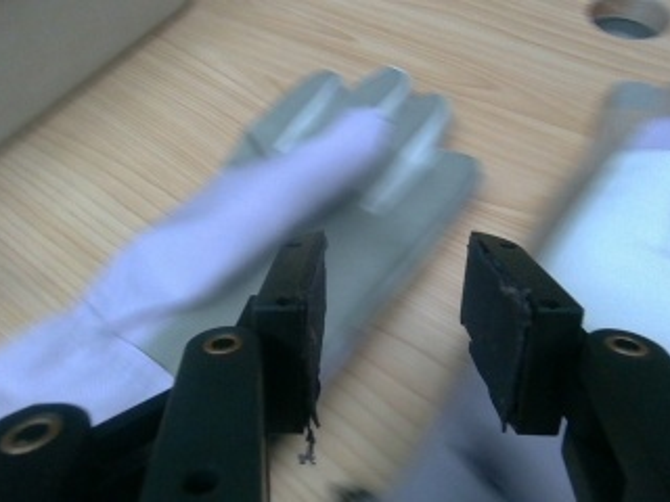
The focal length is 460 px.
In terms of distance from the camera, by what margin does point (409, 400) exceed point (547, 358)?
10 cm
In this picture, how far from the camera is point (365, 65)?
28 cm
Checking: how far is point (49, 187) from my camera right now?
25 cm
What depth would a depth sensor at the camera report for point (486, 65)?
27 cm
